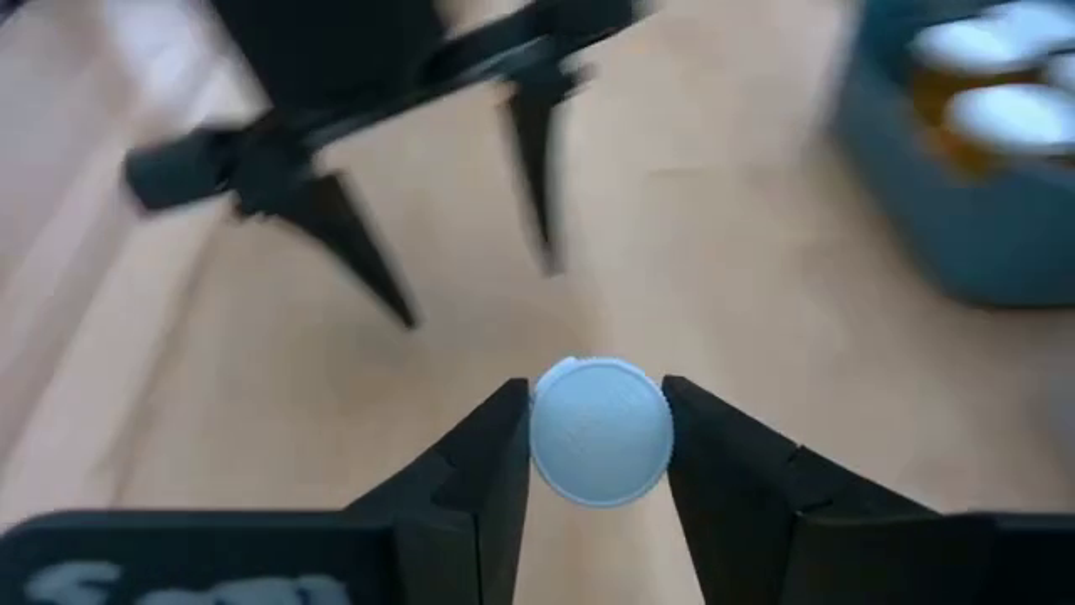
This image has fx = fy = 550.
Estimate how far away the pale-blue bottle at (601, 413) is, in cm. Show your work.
Actual size: about 2.6 cm
Opposite edges: (601, 357), (601, 506)
Apparent size = 506 - 357 = 149 px
Distance = focal length * actual size / apparent size = 550 * 2.6 / 149 = 9.6 cm
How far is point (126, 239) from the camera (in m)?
0.28
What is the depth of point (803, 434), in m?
0.21
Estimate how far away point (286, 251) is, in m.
0.27
